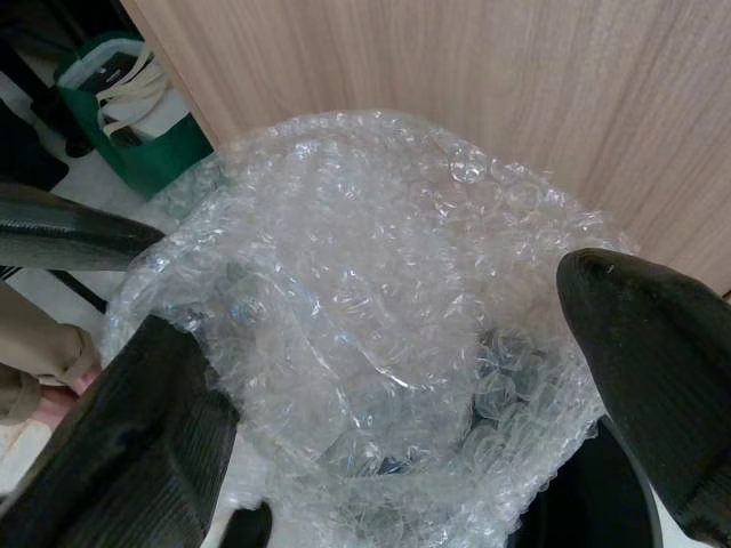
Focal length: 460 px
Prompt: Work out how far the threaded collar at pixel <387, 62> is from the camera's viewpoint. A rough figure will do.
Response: no threaded collar visible

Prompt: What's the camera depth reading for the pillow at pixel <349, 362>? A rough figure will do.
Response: can't see any pillow

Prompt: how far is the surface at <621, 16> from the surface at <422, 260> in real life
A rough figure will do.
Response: 174 mm

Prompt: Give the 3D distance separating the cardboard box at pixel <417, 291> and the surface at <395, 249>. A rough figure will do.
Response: cardboard box not found

